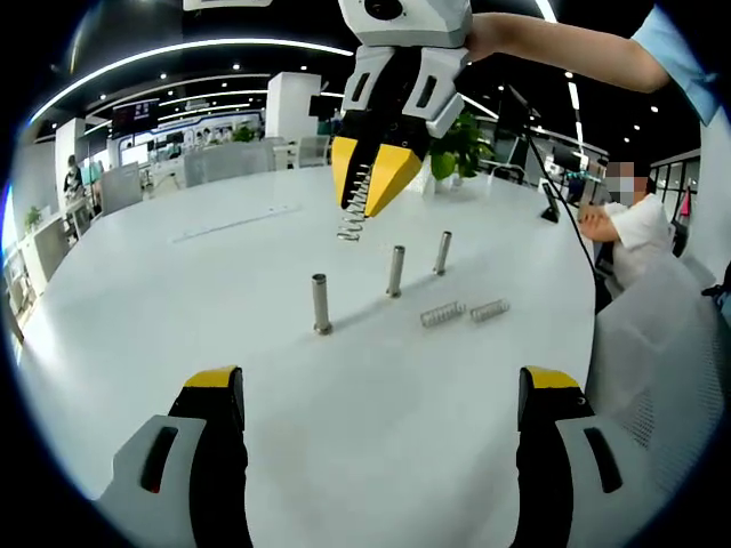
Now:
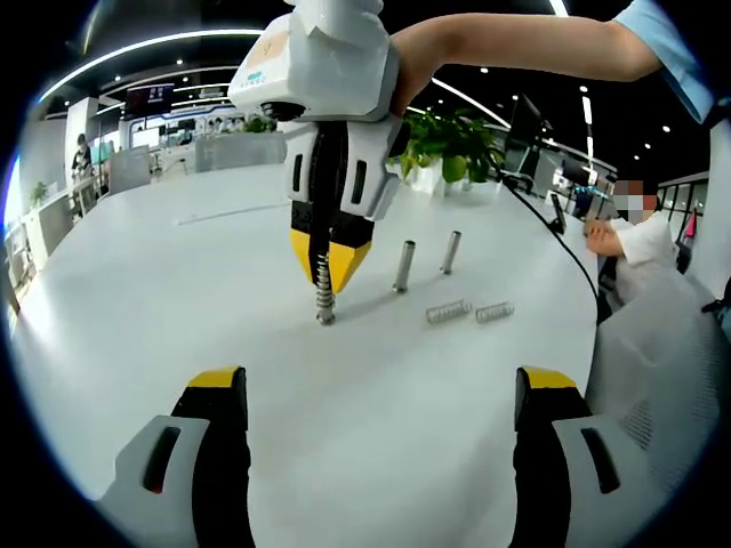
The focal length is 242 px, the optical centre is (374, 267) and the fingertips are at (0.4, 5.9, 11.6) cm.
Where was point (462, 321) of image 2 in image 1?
[457, 322]
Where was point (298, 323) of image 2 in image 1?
[296, 335]
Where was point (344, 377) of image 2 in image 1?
[342, 385]
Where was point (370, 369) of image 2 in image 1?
[368, 375]
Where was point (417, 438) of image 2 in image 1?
[415, 441]
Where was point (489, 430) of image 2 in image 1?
[492, 433]
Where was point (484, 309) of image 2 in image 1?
[479, 309]
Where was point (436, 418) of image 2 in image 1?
[434, 420]
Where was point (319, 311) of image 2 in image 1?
[316, 320]
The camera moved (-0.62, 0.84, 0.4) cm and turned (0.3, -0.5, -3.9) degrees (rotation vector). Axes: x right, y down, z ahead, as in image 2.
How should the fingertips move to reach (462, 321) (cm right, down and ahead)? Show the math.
Match in image 1: (457, 322)
Lens distortion: small
Corrected for the turn = (457, 322) rotated by (-0.3, 0.5, 3.9) degrees = (455, 329)
Shift in y = 329 - 321 = 8 px, too small to triangulate
Depth: about 23.1 cm
Right of the camera: about 9.0 cm
Down from the camera: about 5.5 cm
Offset = (right, down, depth) - fingertips = (9.0, 5.5, 23.1) - (0.4, 5.9, 11.6) = (8.6, -0.4, 11.5) cm
Would the fingertips close on that exact spot? no
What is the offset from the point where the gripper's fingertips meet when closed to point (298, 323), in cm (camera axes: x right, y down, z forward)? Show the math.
Match in image 1: (296, 335)
Lens distortion: small
Corrected for the turn = (296, 335) rotated by (-0.3, 0.5, 3.9) degrees = (294, 331)
Shift in y = 331 - 323 = 8 px, too small to triangulate
Depth: about 20.0 cm
Right of the camera: about -6.6 cm
Down from the camera: about 4.9 cm
Offset = (right, down, depth) - fingertips = (-6.6, 4.9, 20.0) - (0.4, 5.9, 11.6) = (-7.0, -1.0, 8.4) cm
Would the fingertips close on that exact spot? no
